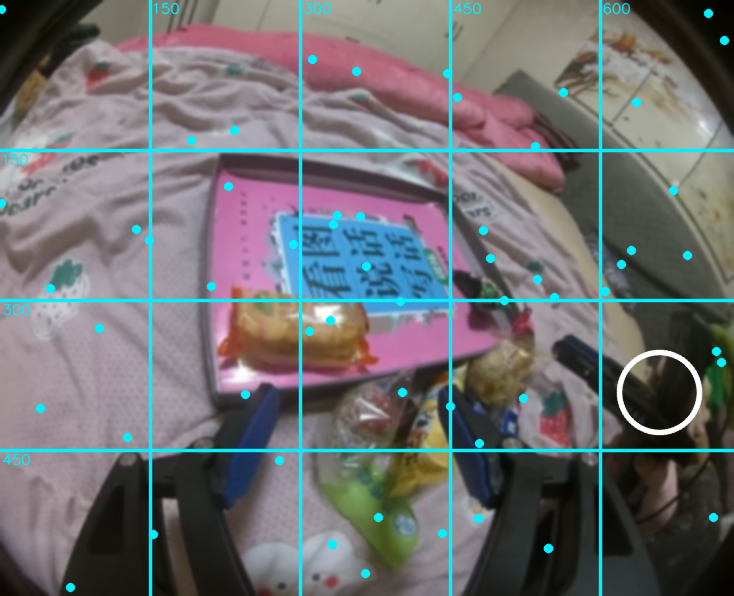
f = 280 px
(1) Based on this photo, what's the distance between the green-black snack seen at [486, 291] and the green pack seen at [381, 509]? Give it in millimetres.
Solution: 224 millimetres
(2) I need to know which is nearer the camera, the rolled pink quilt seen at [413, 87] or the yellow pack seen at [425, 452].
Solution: the yellow pack
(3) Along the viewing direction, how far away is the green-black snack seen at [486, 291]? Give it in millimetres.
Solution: 271 millimetres
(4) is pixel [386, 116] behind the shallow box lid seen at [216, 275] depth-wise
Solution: yes
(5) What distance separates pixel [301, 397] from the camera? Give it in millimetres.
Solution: 161 millimetres
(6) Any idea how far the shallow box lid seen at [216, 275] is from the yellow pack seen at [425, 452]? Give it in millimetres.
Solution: 179 millimetres
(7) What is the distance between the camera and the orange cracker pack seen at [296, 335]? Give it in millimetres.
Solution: 162 millimetres
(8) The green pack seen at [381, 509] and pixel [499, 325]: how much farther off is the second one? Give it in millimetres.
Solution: 154 millimetres
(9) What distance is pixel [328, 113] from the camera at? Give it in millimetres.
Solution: 362 millimetres
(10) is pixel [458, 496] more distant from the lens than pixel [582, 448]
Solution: no
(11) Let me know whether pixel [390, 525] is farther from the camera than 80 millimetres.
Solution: yes
